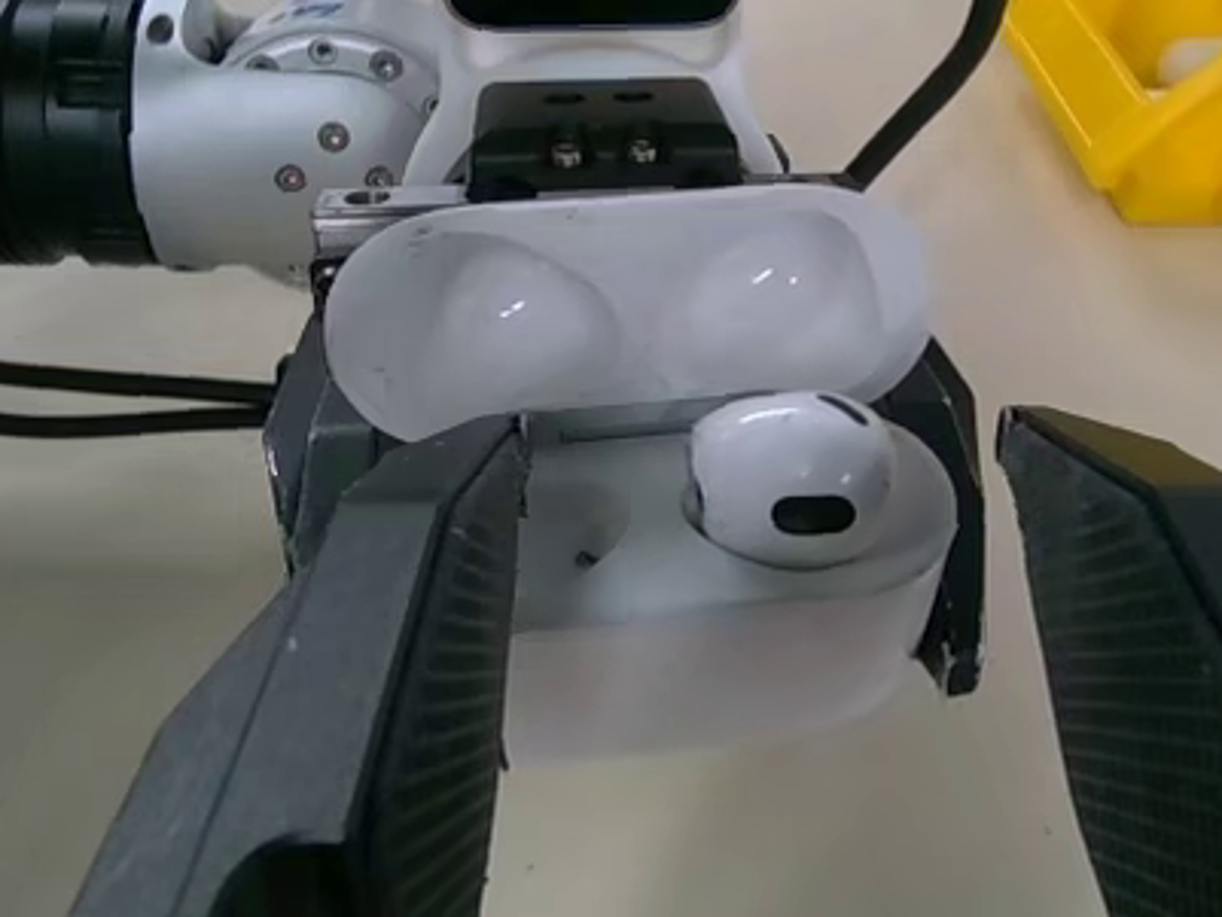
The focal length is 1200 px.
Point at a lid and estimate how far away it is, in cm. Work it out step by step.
Position in the image: (638, 300)
Endpoints: (326, 332), (921, 281)
Apparent span = √((921 - 326)² + (332 - 281)²) = 597 px
Actual span ≈ 5.4 cm
Depth = focal length · actual span / apparent span = 1200 · 5.4 / 597 = 10.9 cm
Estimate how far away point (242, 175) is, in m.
0.226
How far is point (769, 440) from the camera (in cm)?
10.3
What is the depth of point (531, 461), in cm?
11.2
